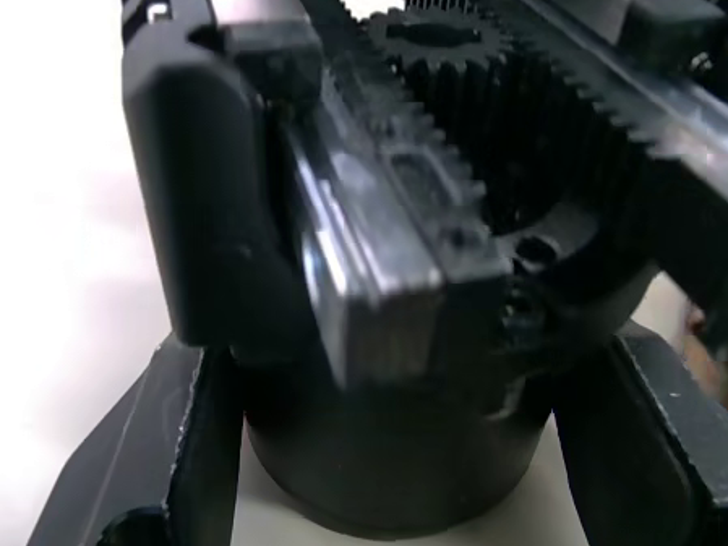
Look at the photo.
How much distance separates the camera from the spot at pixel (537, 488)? roughly 10.0 cm
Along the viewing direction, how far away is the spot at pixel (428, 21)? roughly 6.9 cm
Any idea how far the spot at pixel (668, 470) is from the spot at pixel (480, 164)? roughly 3.6 cm
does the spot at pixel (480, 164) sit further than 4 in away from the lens no
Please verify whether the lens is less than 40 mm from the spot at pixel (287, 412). no
